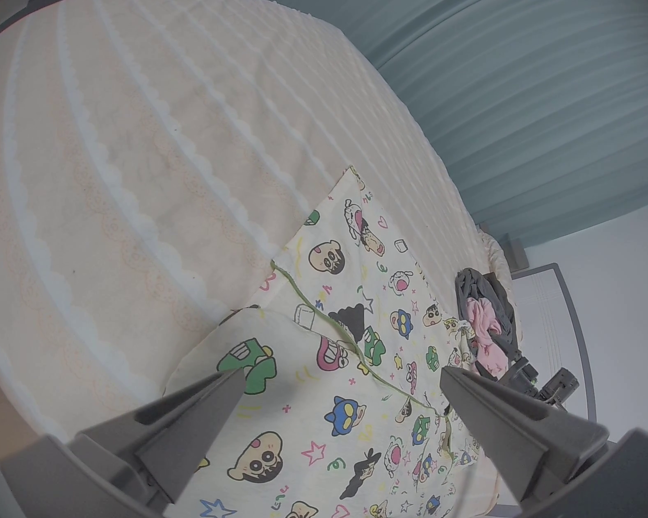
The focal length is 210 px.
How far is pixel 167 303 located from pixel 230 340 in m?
0.053

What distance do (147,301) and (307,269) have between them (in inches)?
5.53

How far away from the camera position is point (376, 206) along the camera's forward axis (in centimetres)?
34.9

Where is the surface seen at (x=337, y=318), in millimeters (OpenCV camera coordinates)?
(14, 61, 214)

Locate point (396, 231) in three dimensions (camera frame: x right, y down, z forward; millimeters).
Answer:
(126, -49, 357)

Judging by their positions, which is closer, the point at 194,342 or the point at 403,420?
the point at 194,342

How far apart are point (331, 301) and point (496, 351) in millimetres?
566

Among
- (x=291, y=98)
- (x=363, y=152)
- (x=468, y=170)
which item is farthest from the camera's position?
(x=468, y=170)

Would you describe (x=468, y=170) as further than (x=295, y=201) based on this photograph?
Yes

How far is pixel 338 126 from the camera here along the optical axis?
0.370m

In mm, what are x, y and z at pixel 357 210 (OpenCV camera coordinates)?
(47, -70, 296)

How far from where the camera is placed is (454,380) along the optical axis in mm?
70

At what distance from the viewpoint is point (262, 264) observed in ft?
0.630

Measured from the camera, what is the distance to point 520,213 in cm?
121.8

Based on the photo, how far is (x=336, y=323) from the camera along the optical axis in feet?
0.682

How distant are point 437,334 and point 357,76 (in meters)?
0.808

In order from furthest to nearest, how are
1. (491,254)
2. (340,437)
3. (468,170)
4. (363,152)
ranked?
(468,170), (491,254), (363,152), (340,437)

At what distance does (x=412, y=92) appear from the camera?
106.7cm

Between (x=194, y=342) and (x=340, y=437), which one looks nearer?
(x=194, y=342)

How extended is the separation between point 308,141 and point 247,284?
23.1cm

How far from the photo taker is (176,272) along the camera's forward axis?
0.143 meters

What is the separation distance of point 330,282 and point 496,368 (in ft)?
2.028

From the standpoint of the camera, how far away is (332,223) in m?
0.259
